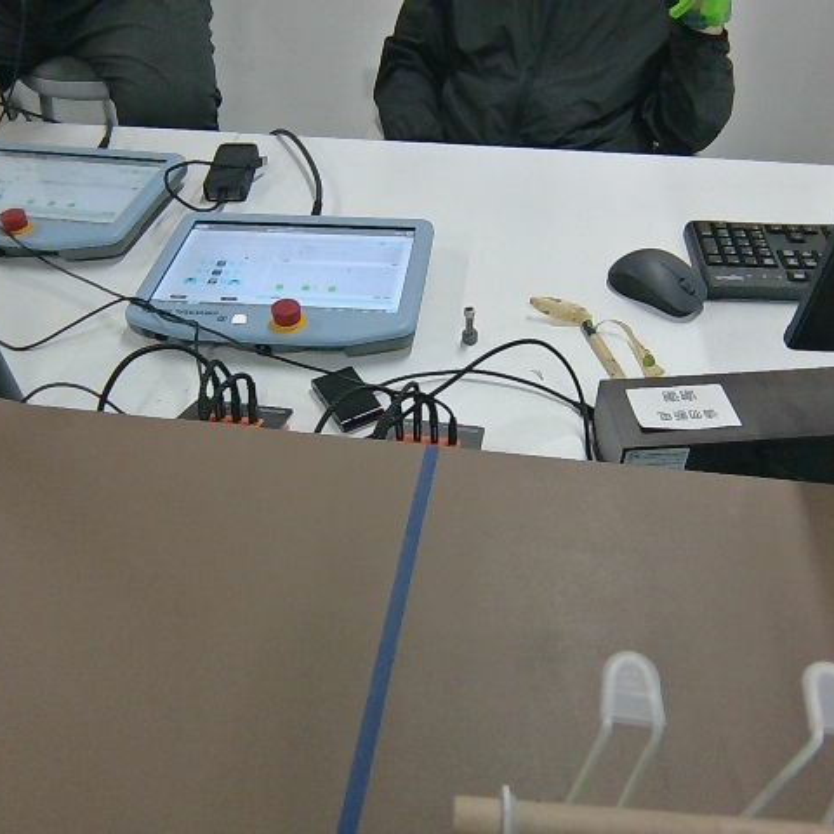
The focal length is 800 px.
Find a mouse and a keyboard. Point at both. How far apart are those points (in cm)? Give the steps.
Mouse: pixel (652, 277), depth: about 84.2 cm
Keyboard: pixel (763, 261), depth: about 87.7 cm
Gap across the image: about 13.3 cm
Depth gap = 87.7 - 84.2 = 3.5 cm
Total distance = sqrt(gap across the image^2 + depth gap^2) = sqrt(13.3^2 + 3.5^2) = 13.8 cm
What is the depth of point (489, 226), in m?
0.973
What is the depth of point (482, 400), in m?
0.750
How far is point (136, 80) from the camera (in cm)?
124.3
